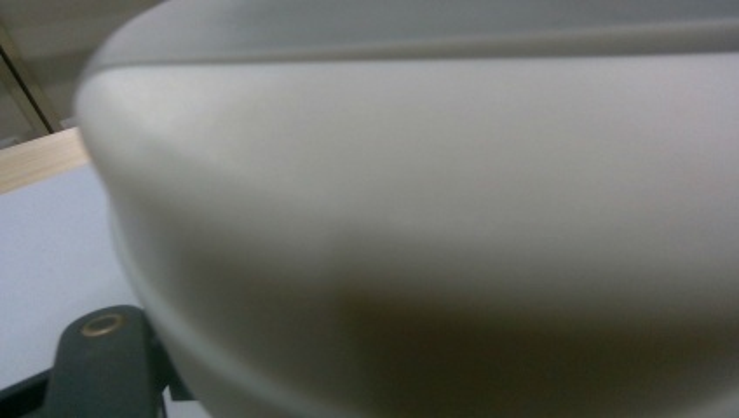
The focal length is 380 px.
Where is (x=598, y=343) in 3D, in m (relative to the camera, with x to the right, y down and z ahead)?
(0.042, 0.025, 0.069)

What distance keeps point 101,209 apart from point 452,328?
7.61 inches

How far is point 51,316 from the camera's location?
14.3 centimetres

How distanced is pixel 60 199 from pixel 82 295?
0.246 ft

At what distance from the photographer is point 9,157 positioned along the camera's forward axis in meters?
0.26

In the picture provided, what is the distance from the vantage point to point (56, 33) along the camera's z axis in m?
1.04

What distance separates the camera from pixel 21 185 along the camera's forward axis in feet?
0.79

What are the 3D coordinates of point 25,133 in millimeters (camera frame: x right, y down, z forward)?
(-988, -219, 1078)

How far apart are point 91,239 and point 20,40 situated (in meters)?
1.22

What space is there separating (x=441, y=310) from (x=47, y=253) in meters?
0.18

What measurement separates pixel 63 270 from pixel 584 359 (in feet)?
0.63

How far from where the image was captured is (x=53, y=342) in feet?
0.44

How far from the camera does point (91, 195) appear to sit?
197mm

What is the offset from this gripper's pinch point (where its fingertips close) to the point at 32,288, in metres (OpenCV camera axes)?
(-0.146, 0.025, 0.039)

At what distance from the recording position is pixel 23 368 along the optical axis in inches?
4.83

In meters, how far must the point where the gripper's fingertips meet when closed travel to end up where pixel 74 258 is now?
0.15

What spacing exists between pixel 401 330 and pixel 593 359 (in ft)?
0.12

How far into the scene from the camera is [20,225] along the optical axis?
0.18 meters

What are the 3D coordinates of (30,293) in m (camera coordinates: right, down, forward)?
(-0.136, 0.034, 0.151)

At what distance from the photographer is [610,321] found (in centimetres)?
7.0
